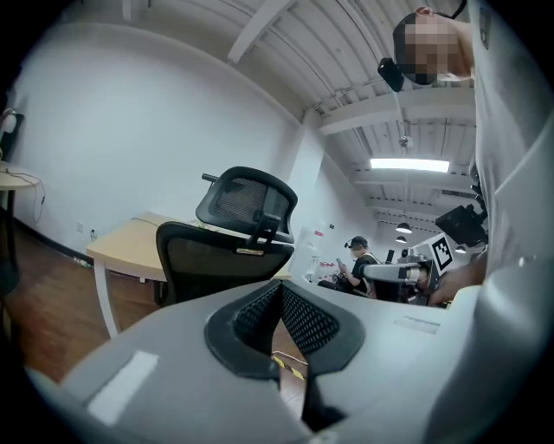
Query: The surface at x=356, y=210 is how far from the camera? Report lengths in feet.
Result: 11.8 feet
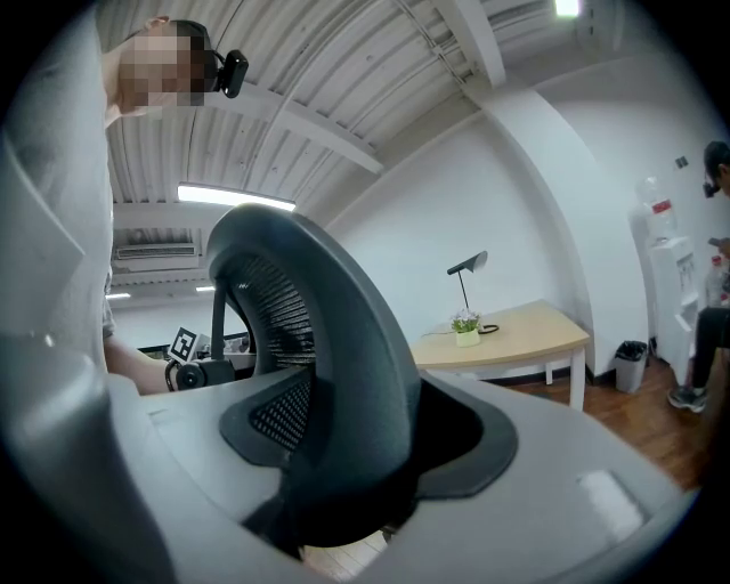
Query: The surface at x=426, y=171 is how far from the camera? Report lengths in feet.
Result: 5.1 feet
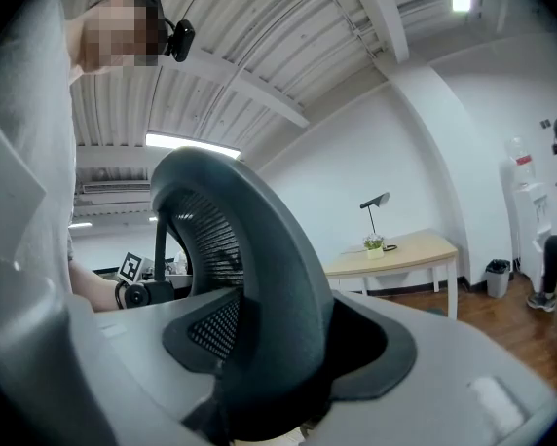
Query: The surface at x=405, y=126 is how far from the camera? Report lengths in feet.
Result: 3.7 feet
